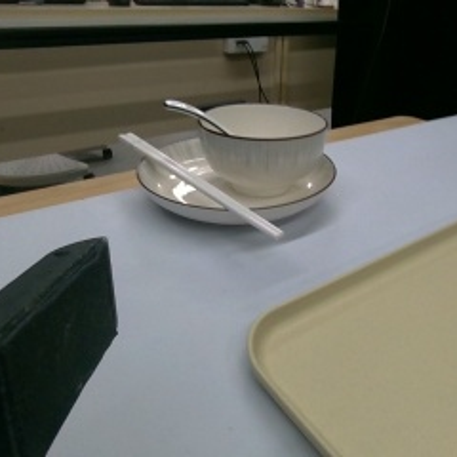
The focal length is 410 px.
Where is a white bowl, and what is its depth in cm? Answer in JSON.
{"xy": [263, 157], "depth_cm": 32.6}
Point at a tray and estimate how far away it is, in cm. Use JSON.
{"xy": [385, 368], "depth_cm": 21.5}
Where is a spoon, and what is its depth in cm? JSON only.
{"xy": [174, 105], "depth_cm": 34.8}
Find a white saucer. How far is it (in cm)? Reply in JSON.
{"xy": [288, 206], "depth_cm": 31.9}
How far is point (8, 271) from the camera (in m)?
0.286
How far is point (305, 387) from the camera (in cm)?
20.3
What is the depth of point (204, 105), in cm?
154.4
